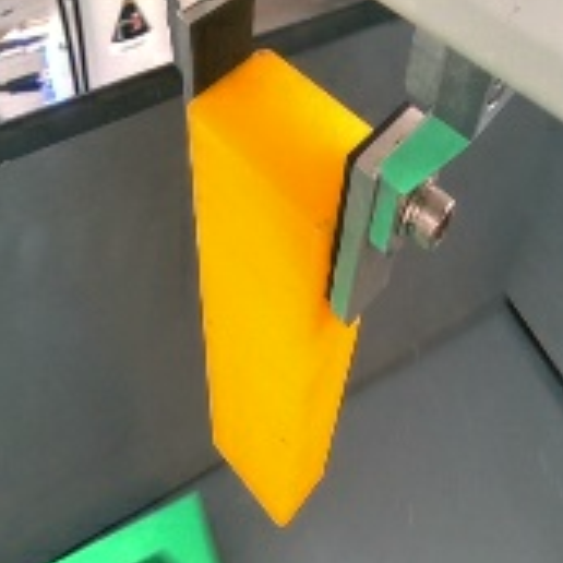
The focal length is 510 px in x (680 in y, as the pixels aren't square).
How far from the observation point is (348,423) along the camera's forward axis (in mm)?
431

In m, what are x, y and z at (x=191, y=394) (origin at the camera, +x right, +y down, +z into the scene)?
(-0.068, 0.064, 0.381)

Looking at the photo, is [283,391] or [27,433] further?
[27,433]

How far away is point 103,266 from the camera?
13.57 inches

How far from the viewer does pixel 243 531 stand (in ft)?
1.250

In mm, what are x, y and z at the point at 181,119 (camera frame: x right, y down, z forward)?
(-69, -84, 356)

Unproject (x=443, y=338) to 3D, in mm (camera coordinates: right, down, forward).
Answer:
(148, 40, 479)

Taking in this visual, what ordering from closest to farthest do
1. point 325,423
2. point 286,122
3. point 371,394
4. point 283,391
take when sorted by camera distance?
point 286,122 < point 283,391 < point 325,423 < point 371,394

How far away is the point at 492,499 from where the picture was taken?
41.2cm

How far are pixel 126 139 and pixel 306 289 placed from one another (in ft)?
0.808

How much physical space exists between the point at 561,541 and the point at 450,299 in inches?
6.65

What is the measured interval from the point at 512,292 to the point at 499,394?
81 millimetres

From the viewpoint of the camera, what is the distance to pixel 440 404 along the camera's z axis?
0.447 meters

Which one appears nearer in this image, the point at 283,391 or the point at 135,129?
the point at 283,391

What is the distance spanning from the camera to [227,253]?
155 millimetres

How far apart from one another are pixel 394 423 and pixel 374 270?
1.087 ft

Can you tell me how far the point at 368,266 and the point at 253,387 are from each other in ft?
0.249

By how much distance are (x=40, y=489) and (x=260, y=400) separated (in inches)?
9.35

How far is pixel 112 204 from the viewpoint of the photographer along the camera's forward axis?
13.50 inches

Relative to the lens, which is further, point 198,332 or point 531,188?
point 531,188

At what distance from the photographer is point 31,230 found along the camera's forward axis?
324 millimetres

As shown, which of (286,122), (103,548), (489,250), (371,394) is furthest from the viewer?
(489,250)

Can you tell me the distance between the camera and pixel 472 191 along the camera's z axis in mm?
466
